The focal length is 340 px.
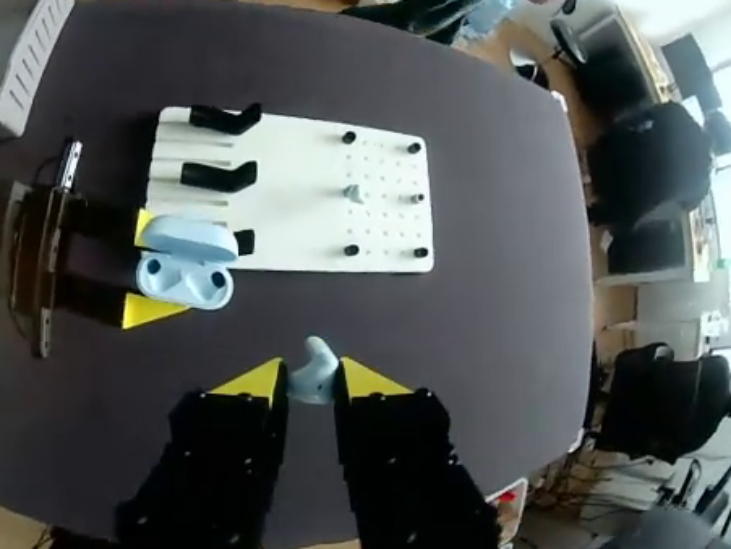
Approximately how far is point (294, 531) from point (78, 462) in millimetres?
249

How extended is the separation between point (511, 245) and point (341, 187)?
0.25m

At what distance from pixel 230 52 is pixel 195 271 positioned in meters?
0.30

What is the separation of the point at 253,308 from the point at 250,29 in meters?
0.32

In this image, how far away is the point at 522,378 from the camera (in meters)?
0.44

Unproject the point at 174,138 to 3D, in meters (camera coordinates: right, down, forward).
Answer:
(-0.181, -0.129, 0.272)

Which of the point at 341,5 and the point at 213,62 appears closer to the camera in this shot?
the point at 213,62

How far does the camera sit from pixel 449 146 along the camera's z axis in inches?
15.99

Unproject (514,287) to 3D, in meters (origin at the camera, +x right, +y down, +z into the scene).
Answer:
(0.202, 0.021, 0.434)

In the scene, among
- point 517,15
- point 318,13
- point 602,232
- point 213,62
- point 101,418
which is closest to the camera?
point 101,418

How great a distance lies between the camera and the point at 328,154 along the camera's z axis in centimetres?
33.5

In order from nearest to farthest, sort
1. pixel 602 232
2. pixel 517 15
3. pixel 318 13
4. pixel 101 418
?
pixel 101 418, pixel 318 13, pixel 517 15, pixel 602 232

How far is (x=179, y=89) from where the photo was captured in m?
0.28

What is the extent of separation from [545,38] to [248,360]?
8.290 feet

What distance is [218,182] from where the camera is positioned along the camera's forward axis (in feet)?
0.89

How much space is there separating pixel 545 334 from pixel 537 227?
0.16 m

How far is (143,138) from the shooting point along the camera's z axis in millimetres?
267

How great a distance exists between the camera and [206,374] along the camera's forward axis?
11.23 inches

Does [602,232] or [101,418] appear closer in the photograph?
[101,418]

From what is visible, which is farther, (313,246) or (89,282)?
(313,246)

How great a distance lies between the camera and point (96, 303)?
0.14 m

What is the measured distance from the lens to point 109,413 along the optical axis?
0.24 metres

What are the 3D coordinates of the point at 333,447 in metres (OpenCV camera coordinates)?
(-0.029, 0.184, 0.329)
